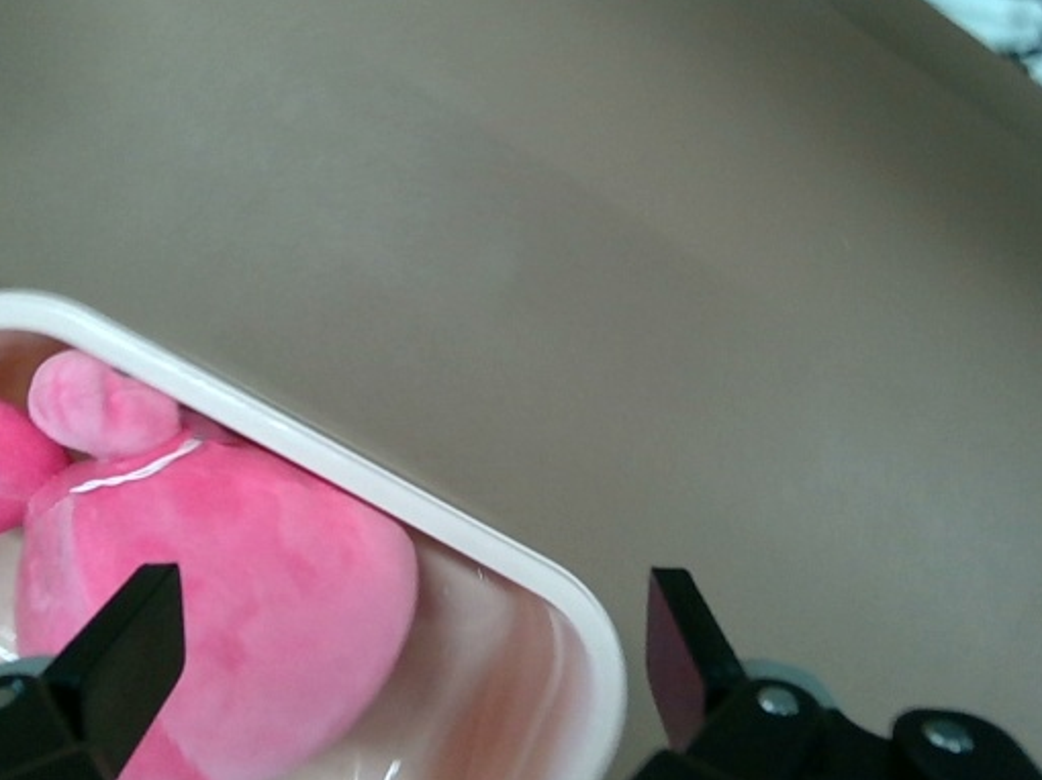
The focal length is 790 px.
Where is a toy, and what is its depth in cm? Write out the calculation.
Position in the image: (297, 574)
Edge pixels: (38, 370), (329, 742)
Size in pixels = sqrt((329 - 38)**2 + (742 - 370)**2) = 472 px
Real size ~ 20.4 cm
Depth = focal length * real size / size in pixels = 790 * 20.4 / 472 = 34.1 cm
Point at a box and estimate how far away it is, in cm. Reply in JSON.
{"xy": [505, 691], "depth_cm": 40.7}
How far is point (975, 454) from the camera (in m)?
0.50
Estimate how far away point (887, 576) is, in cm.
49.3
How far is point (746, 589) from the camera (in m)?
0.48
